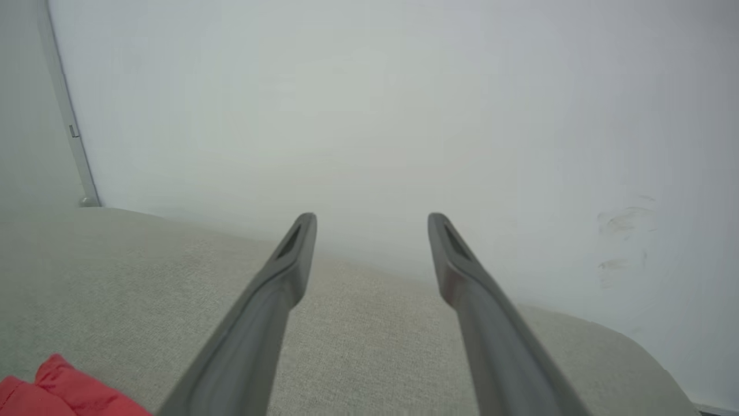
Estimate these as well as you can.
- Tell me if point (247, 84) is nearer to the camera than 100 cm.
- yes
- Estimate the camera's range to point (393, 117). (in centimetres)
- 55.9 cm
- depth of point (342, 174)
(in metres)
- 0.630 m
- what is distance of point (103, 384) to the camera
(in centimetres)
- 24.6 cm
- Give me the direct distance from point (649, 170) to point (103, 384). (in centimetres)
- 80.6 cm
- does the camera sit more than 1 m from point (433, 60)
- no
